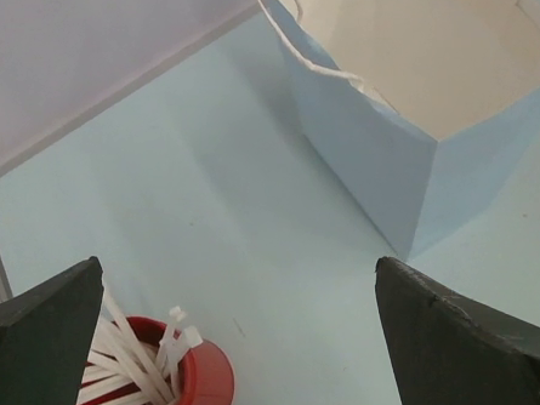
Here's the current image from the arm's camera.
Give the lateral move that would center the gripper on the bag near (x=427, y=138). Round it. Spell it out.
Eleven centimetres right.
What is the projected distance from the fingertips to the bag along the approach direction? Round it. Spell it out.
Fourteen centimetres.
